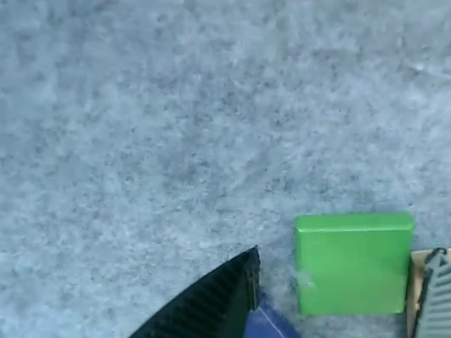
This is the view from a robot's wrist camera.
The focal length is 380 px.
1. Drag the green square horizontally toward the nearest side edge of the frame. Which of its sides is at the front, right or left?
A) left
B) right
B
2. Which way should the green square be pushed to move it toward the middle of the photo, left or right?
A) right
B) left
B
